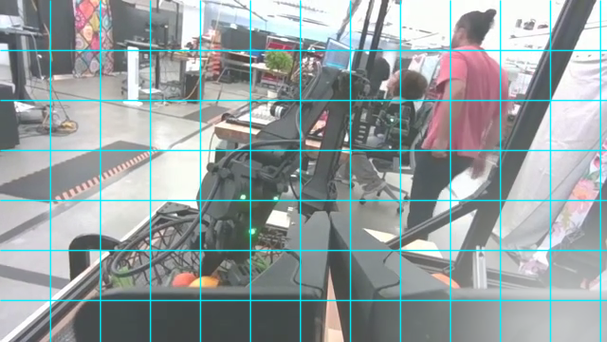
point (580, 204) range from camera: 2.33 metres
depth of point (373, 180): 3.10 metres
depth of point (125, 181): 2.64 metres
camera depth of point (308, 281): 0.06 metres
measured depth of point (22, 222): 1.91 metres
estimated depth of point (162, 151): 3.39 metres
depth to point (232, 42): 5.34 metres
